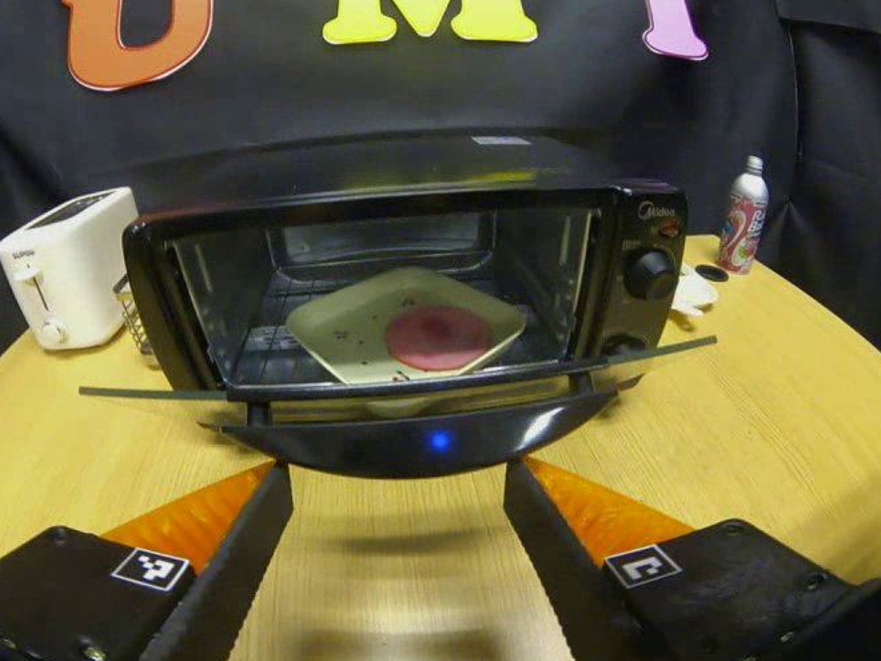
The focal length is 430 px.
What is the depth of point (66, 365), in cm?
33.7
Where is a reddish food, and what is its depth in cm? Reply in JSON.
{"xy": [435, 335], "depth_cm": 28.3}
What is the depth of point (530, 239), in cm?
31.4
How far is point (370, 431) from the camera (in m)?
0.125
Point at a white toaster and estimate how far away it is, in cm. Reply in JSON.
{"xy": [62, 251], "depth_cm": 30.5}
